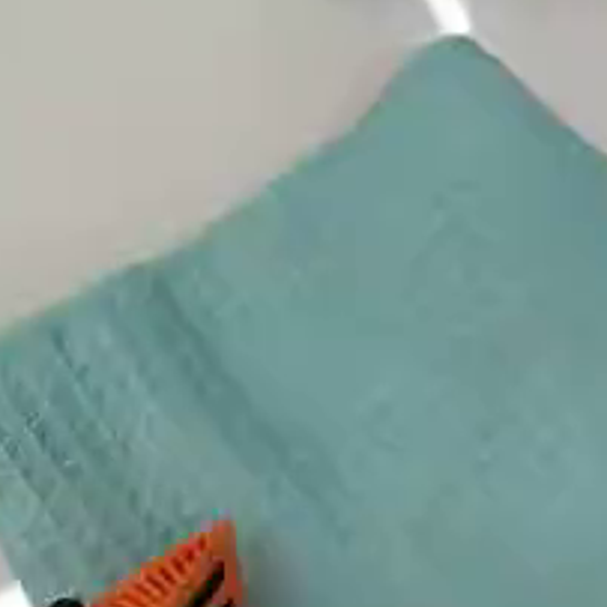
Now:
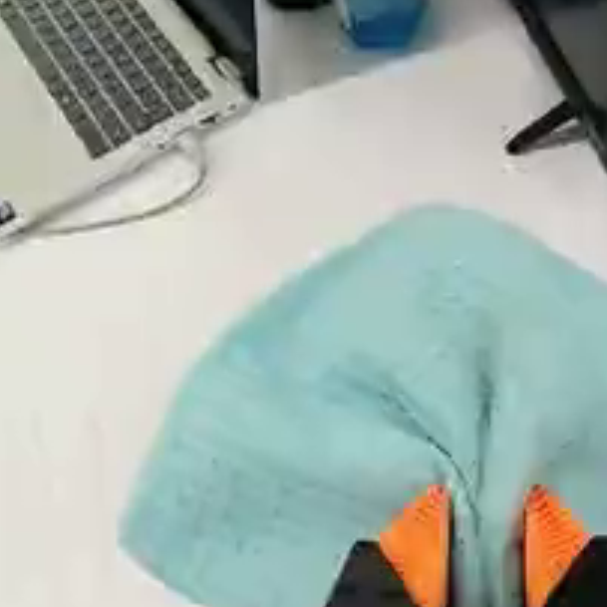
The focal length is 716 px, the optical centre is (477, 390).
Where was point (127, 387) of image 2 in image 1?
out of view
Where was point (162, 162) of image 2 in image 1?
out of view
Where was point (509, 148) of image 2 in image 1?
out of view
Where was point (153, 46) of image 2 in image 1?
out of view
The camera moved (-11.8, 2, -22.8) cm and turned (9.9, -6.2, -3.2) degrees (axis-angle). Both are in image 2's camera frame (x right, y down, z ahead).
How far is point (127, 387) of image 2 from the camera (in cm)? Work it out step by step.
In image 1: out of view, so can't triangulate
Depth by eye ≈ 46.7 cm
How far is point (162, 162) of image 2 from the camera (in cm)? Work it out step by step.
In image 1: out of view, so can't triangulate
Depth by eye ≈ 54.4 cm
